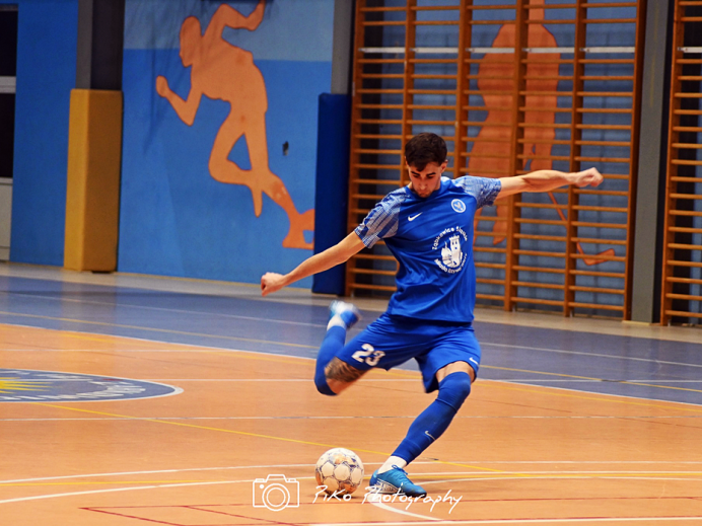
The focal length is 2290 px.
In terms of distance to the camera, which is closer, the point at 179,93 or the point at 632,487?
the point at 632,487

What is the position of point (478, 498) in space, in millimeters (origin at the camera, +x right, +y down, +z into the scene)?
(500, 925, 8991)

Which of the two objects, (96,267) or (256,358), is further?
(96,267)

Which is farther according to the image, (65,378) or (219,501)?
(65,378)

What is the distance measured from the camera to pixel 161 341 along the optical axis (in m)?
19.1

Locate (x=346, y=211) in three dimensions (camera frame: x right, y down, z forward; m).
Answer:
(-0.06, -0.64, 28.43)

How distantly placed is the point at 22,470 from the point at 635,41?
16.1 metres

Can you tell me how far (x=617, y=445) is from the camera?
11.7 metres

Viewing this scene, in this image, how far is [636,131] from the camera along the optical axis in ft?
81.0

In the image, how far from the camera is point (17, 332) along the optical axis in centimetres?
1926

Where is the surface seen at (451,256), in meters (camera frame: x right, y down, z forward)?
(0.42, -0.03, 9.52)

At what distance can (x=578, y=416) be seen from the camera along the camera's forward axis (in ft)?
44.2

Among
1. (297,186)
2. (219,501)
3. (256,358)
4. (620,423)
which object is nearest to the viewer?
(219,501)

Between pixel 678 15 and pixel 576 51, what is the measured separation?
1512 millimetres

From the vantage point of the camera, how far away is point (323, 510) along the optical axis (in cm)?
841

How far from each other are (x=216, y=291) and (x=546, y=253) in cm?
492

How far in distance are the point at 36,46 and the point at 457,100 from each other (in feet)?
28.9

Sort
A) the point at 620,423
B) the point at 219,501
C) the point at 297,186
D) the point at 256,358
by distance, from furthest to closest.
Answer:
1. the point at 297,186
2. the point at 256,358
3. the point at 620,423
4. the point at 219,501

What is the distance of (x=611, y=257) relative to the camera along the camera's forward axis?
2521 centimetres

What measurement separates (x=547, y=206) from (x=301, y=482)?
16.4 meters

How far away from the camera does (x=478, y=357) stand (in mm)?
9477

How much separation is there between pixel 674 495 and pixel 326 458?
58.3 inches

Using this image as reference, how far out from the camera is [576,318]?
25.3 metres
